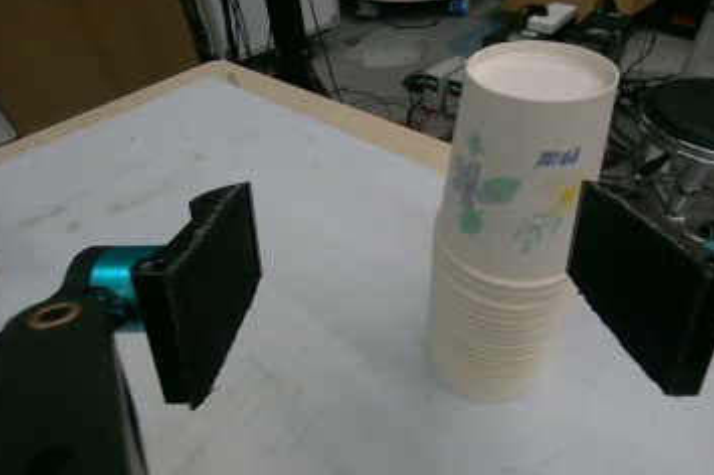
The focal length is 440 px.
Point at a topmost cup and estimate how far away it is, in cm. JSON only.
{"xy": [542, 85], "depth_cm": 15.6}
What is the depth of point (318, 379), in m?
0.275
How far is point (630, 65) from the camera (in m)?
1.999
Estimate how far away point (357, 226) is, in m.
0.377
